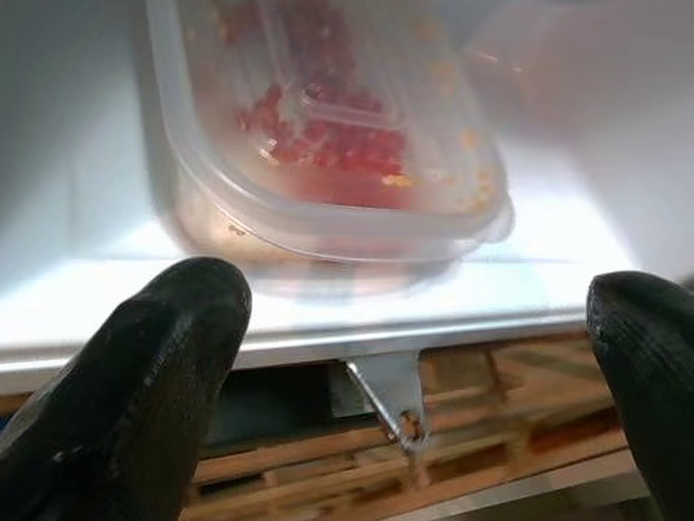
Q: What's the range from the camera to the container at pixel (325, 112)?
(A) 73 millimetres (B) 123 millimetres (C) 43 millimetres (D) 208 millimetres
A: (D)
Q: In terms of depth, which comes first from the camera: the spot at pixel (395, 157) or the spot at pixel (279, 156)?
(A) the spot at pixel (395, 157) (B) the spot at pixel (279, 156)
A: (B)
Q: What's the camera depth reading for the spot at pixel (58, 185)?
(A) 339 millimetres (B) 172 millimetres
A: (B)
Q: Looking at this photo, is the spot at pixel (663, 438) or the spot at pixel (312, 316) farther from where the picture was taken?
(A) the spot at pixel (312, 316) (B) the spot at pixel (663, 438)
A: (A)
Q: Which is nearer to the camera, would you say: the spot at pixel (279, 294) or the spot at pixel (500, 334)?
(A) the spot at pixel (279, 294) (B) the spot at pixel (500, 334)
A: (A)
